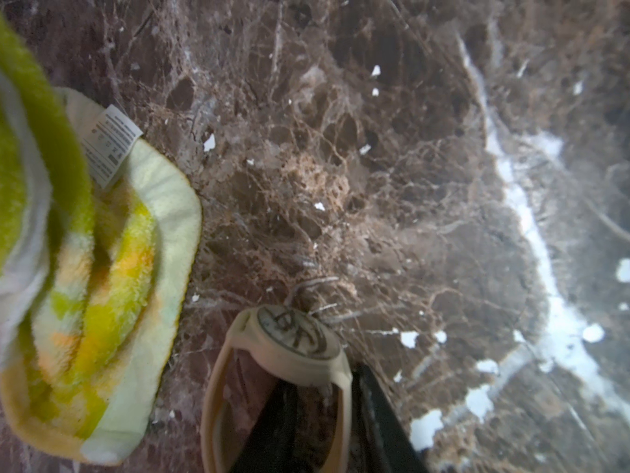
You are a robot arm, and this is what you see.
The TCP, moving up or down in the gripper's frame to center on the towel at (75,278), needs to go 31 millimeters up.
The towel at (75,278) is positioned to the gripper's left.
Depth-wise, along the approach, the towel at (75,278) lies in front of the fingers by 14 millimeters.
